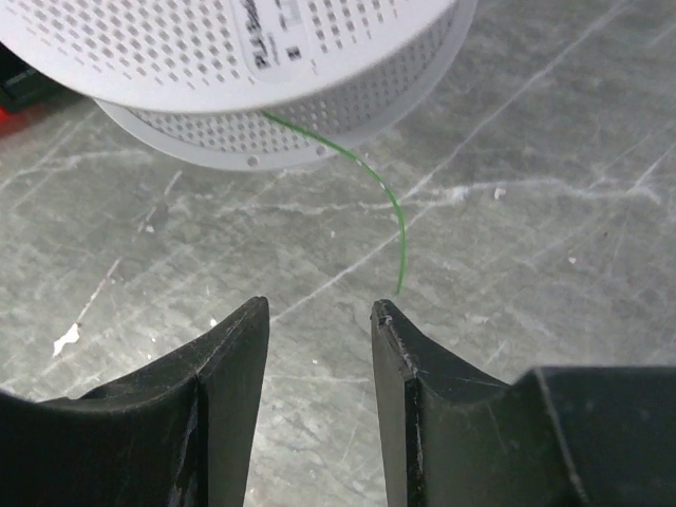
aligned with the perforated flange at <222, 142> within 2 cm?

No.

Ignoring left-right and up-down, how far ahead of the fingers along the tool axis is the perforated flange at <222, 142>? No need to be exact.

8 cm more.

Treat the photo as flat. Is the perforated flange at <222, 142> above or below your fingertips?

The perforated flange at <222, 142> appears above the fingertips in the photo.

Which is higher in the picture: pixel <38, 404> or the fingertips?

In the picture, the fingertips appear higher than pixel <38, 404>.

